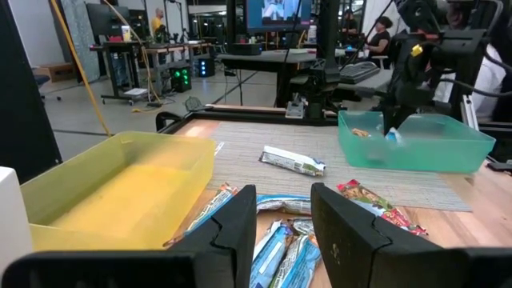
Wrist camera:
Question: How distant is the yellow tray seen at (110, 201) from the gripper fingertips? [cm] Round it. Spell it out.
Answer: thirty-eight centimetres

